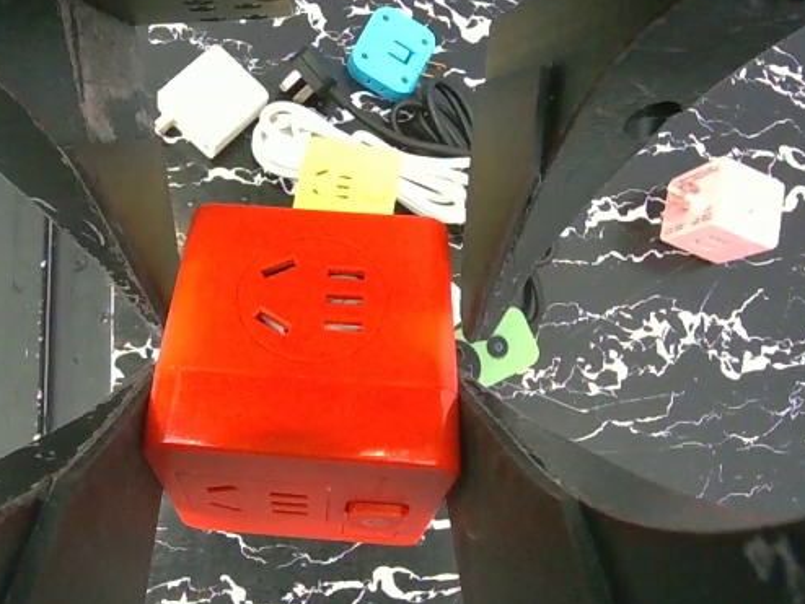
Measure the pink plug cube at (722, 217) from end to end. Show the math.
Real span ≈ 8.6 cm
Edges: (714, 262), (733, 162)
Span in the image = sqrt((733 - 714)^2 + (262 - 162)^2) = 102 px
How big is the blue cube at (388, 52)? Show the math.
Real span ≈ 5.4 cm
Edges: (361, 37), (422, 71)
Span in the image = sqrt((422 - 361)^2 + (71 - 37)^2) = 70 px
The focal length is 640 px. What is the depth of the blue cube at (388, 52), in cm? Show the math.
Distance = focal length * real span / span in the image = 640 * 5.4 / 70 = 49.4 cm
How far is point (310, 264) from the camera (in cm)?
13.6
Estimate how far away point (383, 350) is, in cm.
12.4
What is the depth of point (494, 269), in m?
0.14
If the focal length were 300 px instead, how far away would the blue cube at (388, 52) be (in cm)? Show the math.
Distance = focal length * real span / span in the image = 300 * 5.4 / 70 = 23.1 cm
